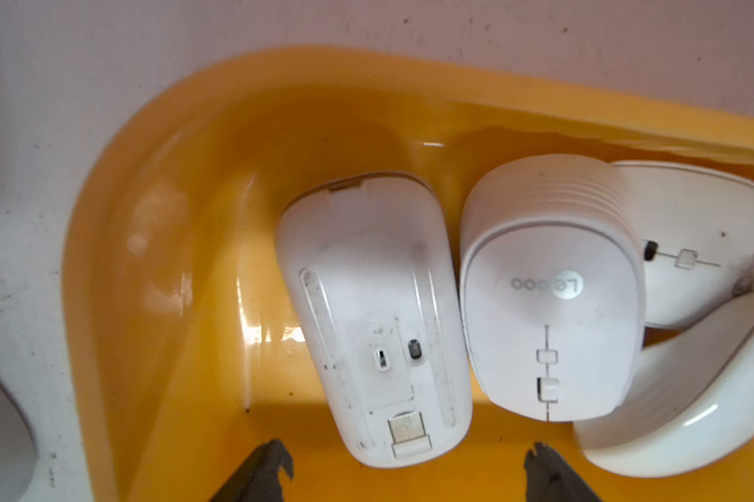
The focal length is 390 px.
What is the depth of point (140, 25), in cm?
11.3
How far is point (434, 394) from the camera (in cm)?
13.4
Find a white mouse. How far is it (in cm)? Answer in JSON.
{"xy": [718, 380], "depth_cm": 13.3}
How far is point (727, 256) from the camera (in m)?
0.134
